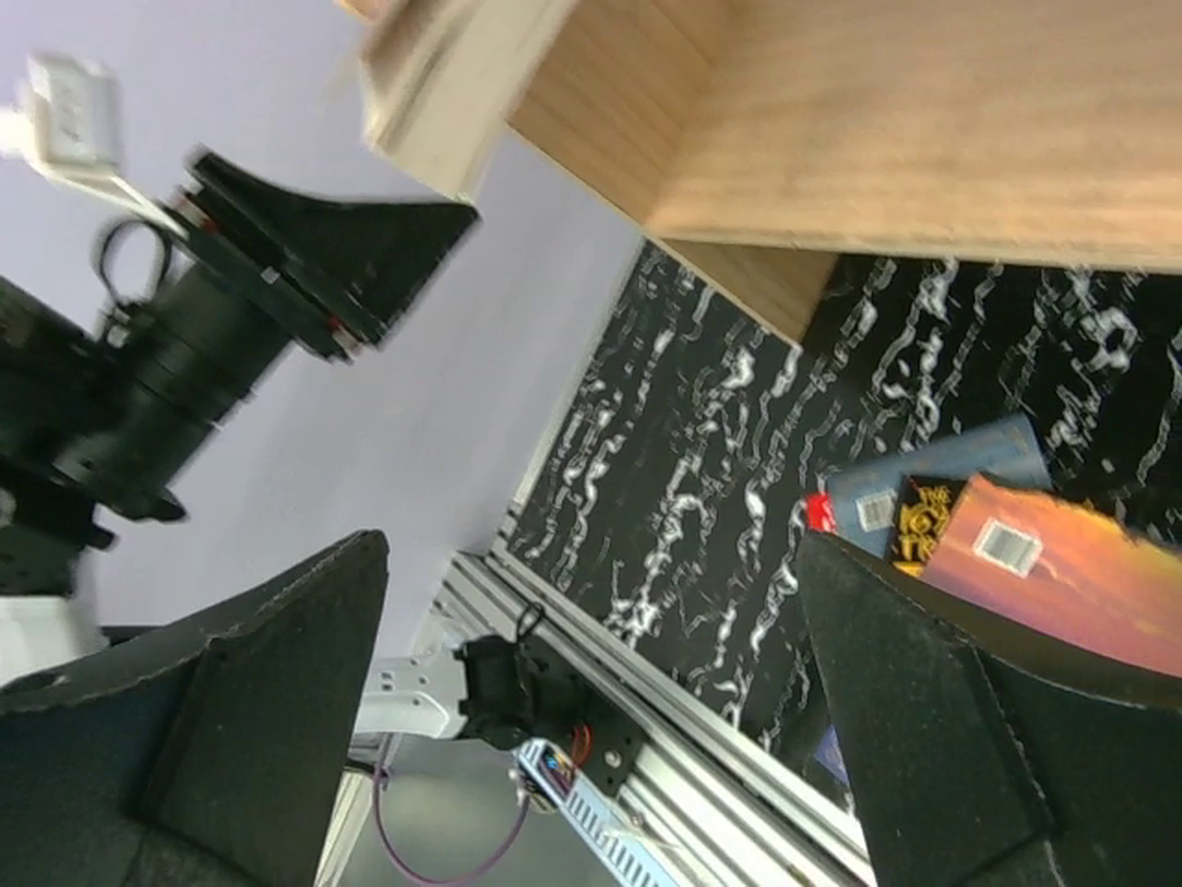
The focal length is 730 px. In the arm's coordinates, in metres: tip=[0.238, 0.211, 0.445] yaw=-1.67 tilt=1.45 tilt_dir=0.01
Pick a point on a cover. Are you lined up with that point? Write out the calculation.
Cover: at (1037, 558)
Where the gripper would land if it went straight down: (1119, 753)
Error right in the picture ≈ 0.009 m (as if seen from straight overhead; perspective puts the point's pixel left of the landing spot)
Error up in the picture ≈ 0.094 m
Picture right, in the arm's axes = (cos(yaw), sin(yaw)) = (cos(-1.67), sin(-1.67)) = (-0.099, -0.995)
Picture up, in the arm's axes = (-sin(yaw), cos(yaw)) = (0.995, -0.099)
Move = error right · picture right + error up · picture up = 0.009 · (-0.099, -0.995) + 0.094 · (0.995, -0.099) = (0.093, -0.018) m
Goal = tip + move = (0.238, 0.211) + (0.093, -0.018) = (0.331, 0.193) m
Distance to move = √(0.093² + (-0.018)²) = 0.095 m
Lined up (within 0.02 m)? 0.095 ≥ 0.02, so no
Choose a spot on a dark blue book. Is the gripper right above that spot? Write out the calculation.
Dark blue book: at (1000, 448)
Where the gripper would land if it went straight down: (1119, 753)
Error right in the picture ≈ 0.002 m
Error up in the picture ≈ 0.186 m
Picture right, in the arm's axes = (cos(yaw), sin(yaw)) = (cos(-1.67), sin(-1.67)) = (-0.099, -0.995)
Picture up, in the arm's axes = (-sin(yaw), cos(yaw)) = (0.995, -0.099)
Move = error right · picture right + error up · picture up = 0.002 · (-0.099, -0.995) + 0.186 · (0.995, -0.099) = (0.185, -0.020) m
Goal = tip + move = (0.238, 0.211) + (0.185, -0.020) = (0.423, 0.191) m
Distance to move = √(0.185² + (-0.020)²) = 0.186 m
Lined up (within 0.02 m)? 0.186 ≥ 0.02, so no
